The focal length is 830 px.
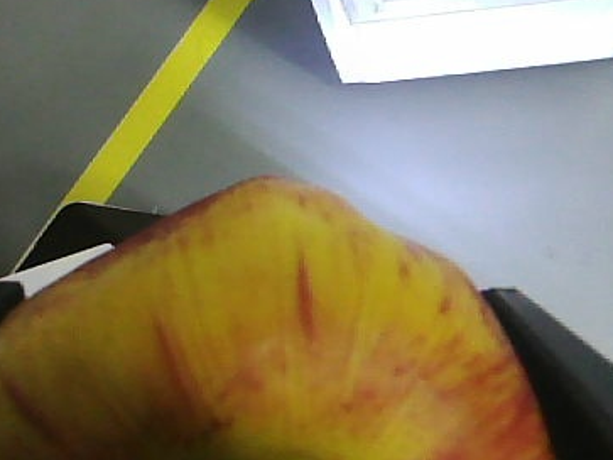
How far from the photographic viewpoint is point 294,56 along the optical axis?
1.122 metres

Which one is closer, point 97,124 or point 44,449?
point 44,449

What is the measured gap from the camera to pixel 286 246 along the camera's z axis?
0.306ft

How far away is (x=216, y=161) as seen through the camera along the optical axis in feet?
3.633

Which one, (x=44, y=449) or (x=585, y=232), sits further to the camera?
(x=585, y=232)

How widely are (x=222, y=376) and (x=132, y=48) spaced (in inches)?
44.80

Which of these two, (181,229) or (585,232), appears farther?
(585,232)

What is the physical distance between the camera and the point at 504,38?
867 millimetres

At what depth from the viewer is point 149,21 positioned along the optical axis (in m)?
1.169

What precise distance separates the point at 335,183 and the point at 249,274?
995mm

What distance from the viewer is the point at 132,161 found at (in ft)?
3.683

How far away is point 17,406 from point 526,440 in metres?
0.054

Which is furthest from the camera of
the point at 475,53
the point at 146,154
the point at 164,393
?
the point at 146,154

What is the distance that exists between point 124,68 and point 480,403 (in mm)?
1128

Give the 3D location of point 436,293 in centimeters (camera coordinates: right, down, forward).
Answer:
(1.5, 0.7, 9.7)

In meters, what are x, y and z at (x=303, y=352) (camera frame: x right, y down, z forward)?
(0.000, 0.012, 0.087)

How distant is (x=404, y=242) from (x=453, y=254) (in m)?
0.951

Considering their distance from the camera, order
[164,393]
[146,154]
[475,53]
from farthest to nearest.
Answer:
[146,154] > [475,53] > [164,393]

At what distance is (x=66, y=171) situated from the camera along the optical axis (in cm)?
113.7

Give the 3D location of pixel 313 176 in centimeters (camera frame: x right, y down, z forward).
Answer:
(0.8, -6.9, 109.2)

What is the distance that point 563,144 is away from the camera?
1045 millimetres

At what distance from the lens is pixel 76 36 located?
1183 millimetres

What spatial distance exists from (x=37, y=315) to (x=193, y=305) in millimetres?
20
